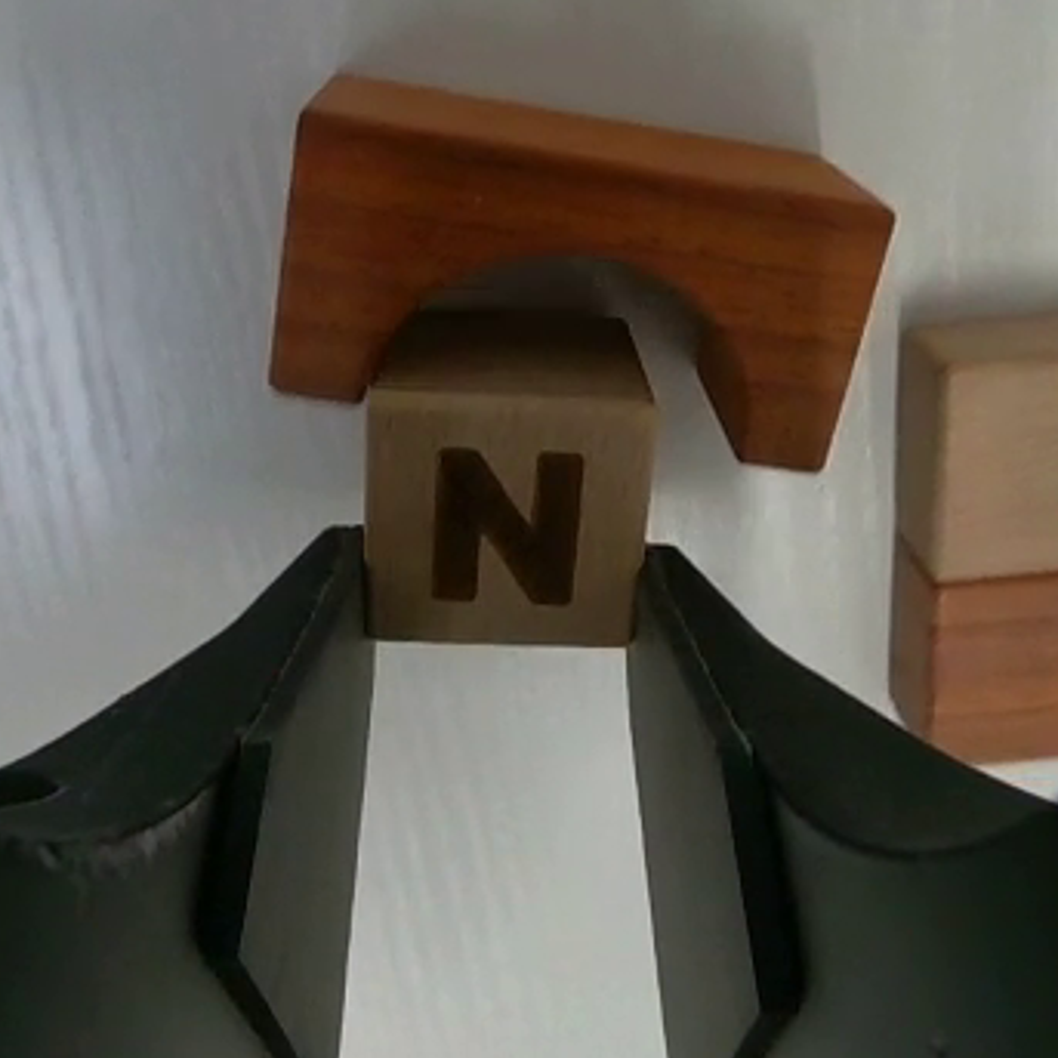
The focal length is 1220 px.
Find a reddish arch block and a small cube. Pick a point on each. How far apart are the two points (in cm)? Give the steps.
Reddish arch block: at (421, 186), depth ≈ 11.9 cm
Small cube: at (510, 417), depth ≈ 12.1 cm
Offset across the image ≈ 2.4 cm
Depth offset = 12.1 - 11.9 = 0.2 cm
Total distance = √(offset across the image² + depth offset²) = √(2.4² + 0.2²) = 2.4 cm
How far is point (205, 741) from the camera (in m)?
0.09
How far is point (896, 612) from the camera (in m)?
0.17
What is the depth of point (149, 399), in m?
0.15
